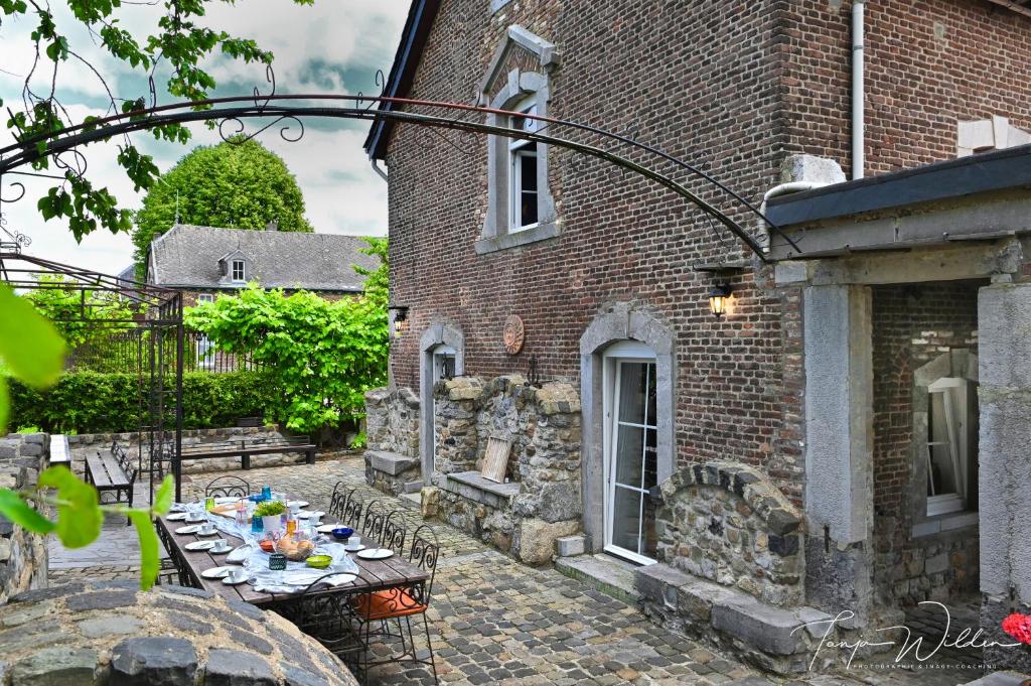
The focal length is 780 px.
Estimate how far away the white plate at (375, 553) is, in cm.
621.9
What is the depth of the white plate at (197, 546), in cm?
642.6
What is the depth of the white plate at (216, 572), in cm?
570.5
